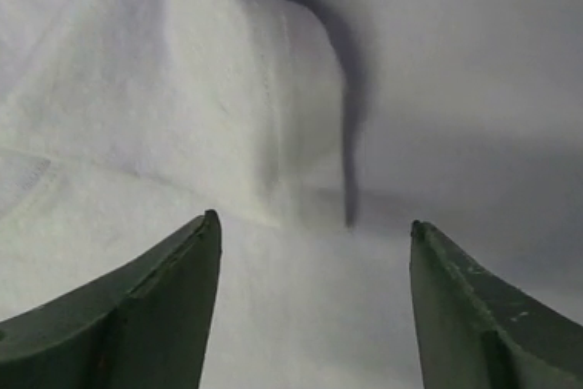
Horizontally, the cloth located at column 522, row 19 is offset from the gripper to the right.
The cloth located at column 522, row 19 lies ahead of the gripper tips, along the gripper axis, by 1.8 inches.
